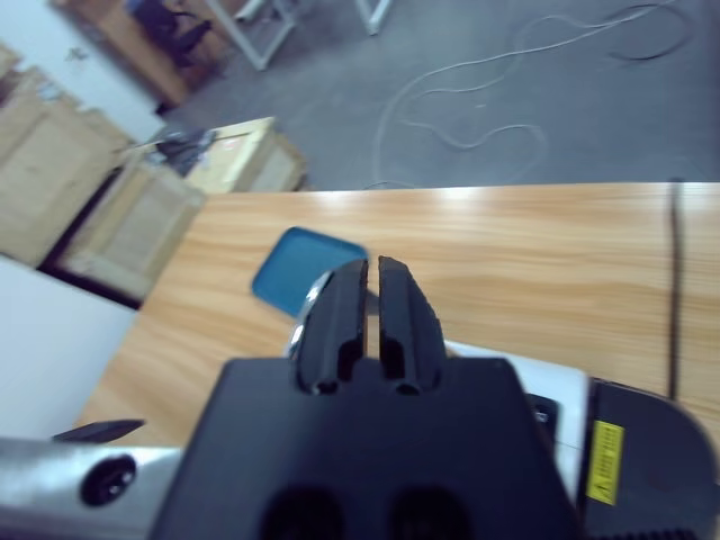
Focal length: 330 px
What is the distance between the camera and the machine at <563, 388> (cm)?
Around 18.8 centimetres.
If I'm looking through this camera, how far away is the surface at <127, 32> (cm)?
Estimated at 303.9 centimetres.
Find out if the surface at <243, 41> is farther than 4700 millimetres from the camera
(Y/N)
N
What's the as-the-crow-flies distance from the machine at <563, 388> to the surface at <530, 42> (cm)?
My estimate is 224.6 centimetres.
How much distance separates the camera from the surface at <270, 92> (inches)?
Estimated at 115.9 inches.
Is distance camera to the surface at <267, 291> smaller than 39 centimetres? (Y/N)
N
